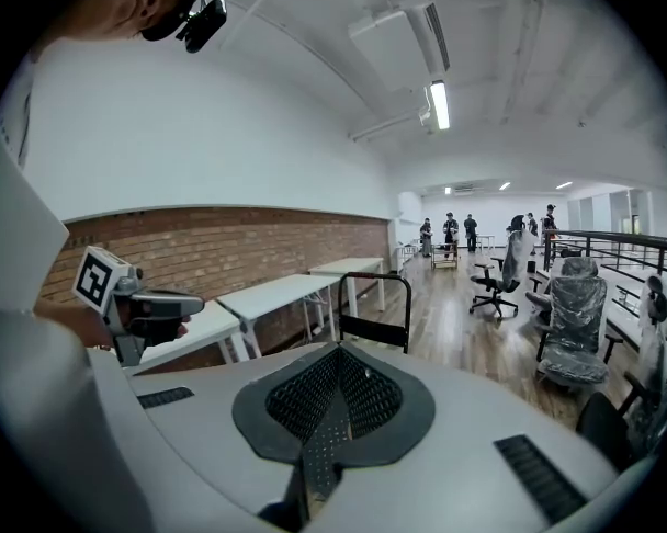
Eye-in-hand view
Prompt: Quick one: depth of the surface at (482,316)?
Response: ~5ft.

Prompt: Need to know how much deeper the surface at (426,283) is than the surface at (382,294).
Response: ~3ft.

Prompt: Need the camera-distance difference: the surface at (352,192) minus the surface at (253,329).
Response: ~3ft.

